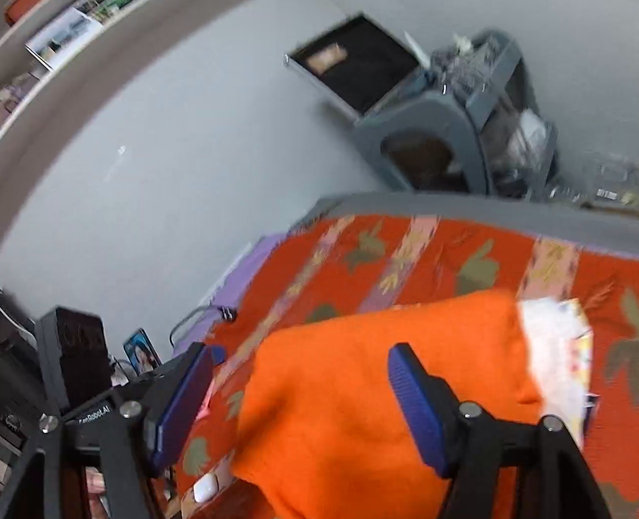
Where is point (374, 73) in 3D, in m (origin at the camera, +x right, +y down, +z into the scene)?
(0.175, -0.566, 0.805)

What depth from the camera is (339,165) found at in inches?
42.03

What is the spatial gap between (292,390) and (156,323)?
2.536 feet

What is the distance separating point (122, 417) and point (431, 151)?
0.662 metres

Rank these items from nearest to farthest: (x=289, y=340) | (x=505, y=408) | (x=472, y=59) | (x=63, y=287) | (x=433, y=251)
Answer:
1. (x=505, y=408)
2. (x=289, y=340)
3. (x=433, y=251)
4. (x=472, y=59)
5. (x=63, y=287)

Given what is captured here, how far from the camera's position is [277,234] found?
901 millimetres

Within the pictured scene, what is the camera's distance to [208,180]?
0.878 meters

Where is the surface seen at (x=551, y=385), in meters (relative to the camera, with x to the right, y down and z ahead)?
(0.169, 0.087, 0.160)

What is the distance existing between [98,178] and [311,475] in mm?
918

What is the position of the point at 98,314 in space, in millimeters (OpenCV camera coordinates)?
(-687, 167, 769)

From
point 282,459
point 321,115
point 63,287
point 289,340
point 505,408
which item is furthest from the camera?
point 321,115

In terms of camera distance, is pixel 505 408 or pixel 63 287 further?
pixel 63 287

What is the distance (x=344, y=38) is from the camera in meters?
0.793

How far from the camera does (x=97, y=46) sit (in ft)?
1.673

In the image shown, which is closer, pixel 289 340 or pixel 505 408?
pixel 505 408

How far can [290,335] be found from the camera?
0.318 meters

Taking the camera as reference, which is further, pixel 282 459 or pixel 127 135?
pixel 127 135

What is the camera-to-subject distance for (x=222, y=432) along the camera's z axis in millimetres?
465

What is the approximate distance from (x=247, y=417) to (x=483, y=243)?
14.70 inches

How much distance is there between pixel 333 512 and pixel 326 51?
3.329 ft

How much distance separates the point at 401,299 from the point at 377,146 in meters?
0.414

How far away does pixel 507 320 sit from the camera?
0.196 m

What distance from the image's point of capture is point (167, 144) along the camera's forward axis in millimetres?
798
